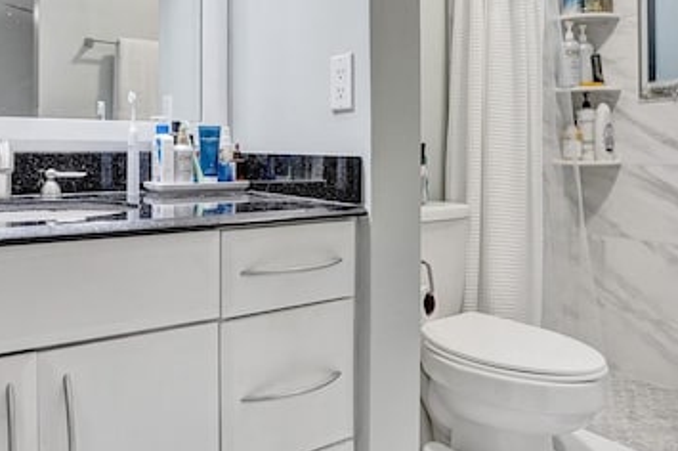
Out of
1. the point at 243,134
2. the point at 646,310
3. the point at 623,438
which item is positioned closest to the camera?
the point at 243,134

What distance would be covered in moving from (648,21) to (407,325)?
1855 mm

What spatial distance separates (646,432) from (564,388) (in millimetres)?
914

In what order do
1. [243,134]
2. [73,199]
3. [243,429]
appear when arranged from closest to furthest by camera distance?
[243,429]
[73,199]
[243,134]

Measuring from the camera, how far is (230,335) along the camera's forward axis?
1140mm

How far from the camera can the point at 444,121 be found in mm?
2176

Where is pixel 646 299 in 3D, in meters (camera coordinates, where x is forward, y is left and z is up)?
(2.61, -1.22, -0.28)

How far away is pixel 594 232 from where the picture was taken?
275 centimetres

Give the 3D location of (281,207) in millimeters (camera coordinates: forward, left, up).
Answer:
(1278, 120, 40)

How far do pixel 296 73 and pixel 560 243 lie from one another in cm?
157

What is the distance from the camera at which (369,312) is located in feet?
4.42

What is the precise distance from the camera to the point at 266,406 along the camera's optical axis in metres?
1.20

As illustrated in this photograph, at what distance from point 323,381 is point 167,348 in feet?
1.18

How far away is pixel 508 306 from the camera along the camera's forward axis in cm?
201

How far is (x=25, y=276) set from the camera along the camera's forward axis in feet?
2.99

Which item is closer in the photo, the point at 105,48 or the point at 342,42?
the point at 342,42

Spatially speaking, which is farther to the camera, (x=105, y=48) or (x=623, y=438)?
(x=623, y=438)

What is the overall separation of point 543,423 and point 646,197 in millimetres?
1417

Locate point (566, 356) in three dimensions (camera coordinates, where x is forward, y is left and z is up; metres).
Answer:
(1.55, -0.53, -0.30)

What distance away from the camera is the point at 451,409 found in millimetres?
1672

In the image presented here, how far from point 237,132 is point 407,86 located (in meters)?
0.61

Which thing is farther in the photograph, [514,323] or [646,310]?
[646,310]

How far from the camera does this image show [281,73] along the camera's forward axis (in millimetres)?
1565
